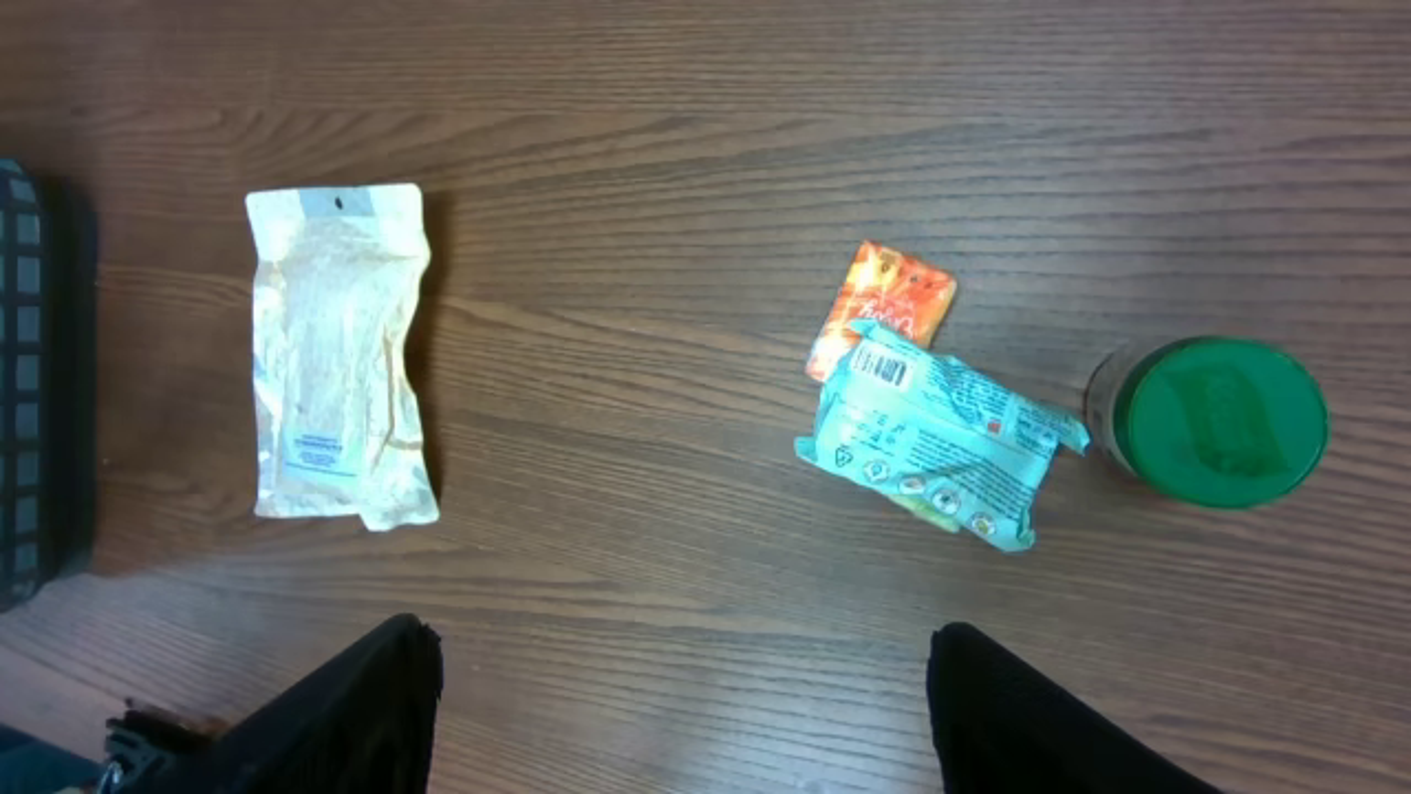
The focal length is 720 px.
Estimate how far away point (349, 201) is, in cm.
46.7
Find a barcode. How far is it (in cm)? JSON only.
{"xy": [878, 365], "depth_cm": 34.6}
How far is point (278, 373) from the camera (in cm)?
48.8
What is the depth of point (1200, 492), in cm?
27.4
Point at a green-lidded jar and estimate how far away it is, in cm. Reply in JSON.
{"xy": [1207, 409], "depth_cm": 27.2}
